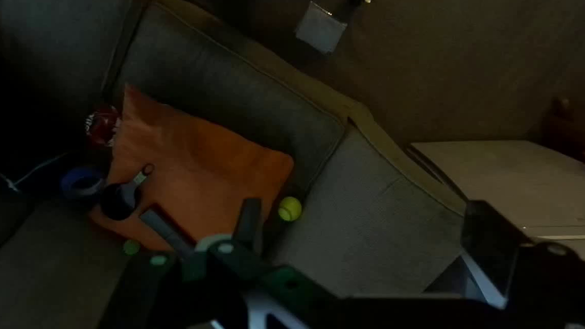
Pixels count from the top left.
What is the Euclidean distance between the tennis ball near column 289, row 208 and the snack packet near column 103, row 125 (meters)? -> Around 0.489 m
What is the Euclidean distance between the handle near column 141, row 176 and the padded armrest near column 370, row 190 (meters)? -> Around 0.491 m
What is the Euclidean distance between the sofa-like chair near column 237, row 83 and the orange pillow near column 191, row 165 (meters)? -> Around 0.235 m
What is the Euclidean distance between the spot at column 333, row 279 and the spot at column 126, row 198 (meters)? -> Around 0.488 m
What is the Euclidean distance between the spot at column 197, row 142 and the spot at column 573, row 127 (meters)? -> Around 1.580 m
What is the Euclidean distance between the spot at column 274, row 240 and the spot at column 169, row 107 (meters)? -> Around 0.447 m
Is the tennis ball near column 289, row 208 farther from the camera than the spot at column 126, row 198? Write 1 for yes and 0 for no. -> 1
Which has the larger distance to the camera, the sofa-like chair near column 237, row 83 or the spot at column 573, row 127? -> The spot at column 573, row 127
